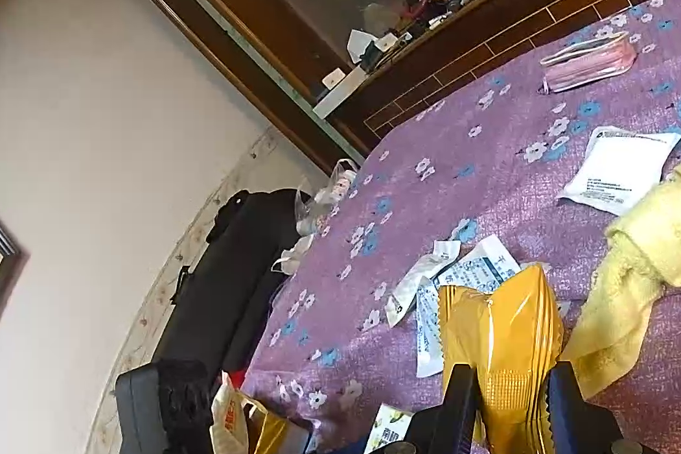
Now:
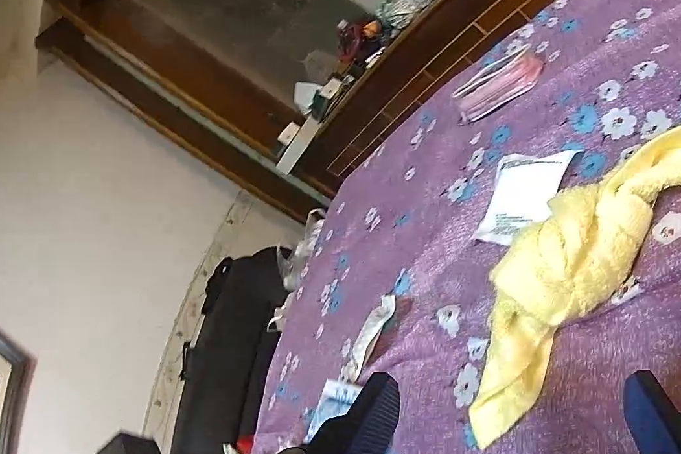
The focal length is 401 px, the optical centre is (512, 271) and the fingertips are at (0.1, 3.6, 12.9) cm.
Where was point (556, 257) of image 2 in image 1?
out of view
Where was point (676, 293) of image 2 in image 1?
out of view
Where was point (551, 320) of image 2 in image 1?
[674, 282]
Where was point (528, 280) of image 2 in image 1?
[663, 235]
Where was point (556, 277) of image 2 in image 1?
out of view
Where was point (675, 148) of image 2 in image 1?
out of view
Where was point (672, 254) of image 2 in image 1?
out of view
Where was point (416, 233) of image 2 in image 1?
[484, 186]
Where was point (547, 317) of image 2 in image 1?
[671, 278]
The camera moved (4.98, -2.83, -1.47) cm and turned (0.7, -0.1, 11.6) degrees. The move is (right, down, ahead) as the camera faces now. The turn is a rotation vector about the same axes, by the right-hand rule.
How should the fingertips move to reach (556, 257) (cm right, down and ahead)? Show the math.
In image 1: out of view, so can't triangulate
Depth by eye ≈ 16.2 cm
Right of the camera = (x − centre x) × depth ÷ focal length = (556 − 512) × 16.2 ÷ 401 = 1.8 cm
Down from the camera = (y − centre y) × depth ÷ focal length = (257 − 271) × 16.2 ÷ 401 = -0.6 cm
From the fingertips = (right, down, depth) − fingertips = (1.8, -0.6, 16.2) − (0.1, 3.6, 12.9) = (1.7, -4.2, 3.3) cm
Between the fingers? no
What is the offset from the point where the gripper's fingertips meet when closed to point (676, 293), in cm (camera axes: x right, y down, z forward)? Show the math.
In image 1: out of view, so can't triangulate
Depth by eye ≈ 15.8 cm
Right of the camera ≈ 6.9 cm
Down from the camera ≈ 0.9 cm
From the fingertips = (right, down, depth) − fingertips = (6.9, 0.9, 15.8) − (0.1, 3.6, 12.9) = (6.8, -2.7, 2.9) cm
Between the fingers? no
